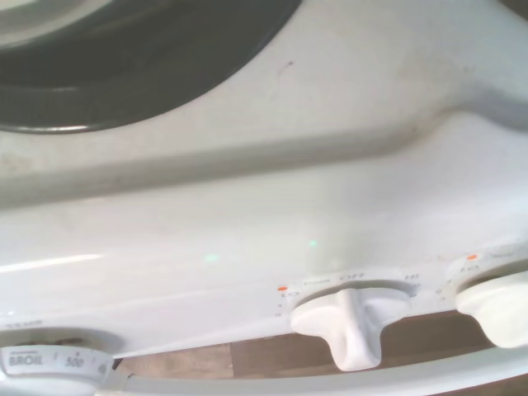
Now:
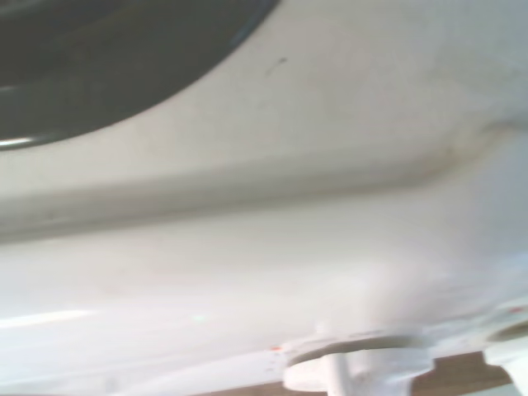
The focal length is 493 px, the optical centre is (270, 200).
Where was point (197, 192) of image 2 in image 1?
[227, 162]
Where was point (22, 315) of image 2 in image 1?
[103, 248]
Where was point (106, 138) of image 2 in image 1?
[159, 122]
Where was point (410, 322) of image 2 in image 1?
[389, 265]
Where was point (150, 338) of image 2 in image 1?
[193, 270]
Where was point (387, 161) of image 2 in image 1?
[368, 138]
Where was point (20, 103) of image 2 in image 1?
[97, 97]
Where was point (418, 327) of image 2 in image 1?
[397, 271]
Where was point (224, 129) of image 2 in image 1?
[247, 115]
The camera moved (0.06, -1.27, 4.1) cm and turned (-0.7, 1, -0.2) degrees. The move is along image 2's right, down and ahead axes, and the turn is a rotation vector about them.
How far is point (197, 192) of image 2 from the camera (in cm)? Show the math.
In image 1: (227, 162)
Lens distortion: small
Without the rotation = (227, 162) rotated by (0.7, -1, 0.2) degrees = (218, 156)
Parallax in y = 156 - 192 = -36 px
Pixels from centre = 156 - 200 = -44 px
Depth = (focal length * move down - pixels from centre * move ahead) / parallax = (493 * (-1.27) - (-44) * 4.1) / (-36) = (-626.11 - (-180.4)) / (-36) = -445.71 / (-36) = 12.4 cm
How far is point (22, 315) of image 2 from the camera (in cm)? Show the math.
In image 1: (103, 248)
Lens distortion: small
Without the rotation = (103, 248) rotated by (0.7, -1, 0.2) degrees = (93, 242)
Parallax in y = 242 - 315 = -73 px
Pixels from centre = 242 - 200 = 42 px
Depth = (focal length * move down - pixels from centre * move ahead) / parallax = (493 * (-1.27) - 42 * 4.1) / (-73) = (-626.11 - 172.2) / (-73) = -798.31 / (-73) = 10.9 cm
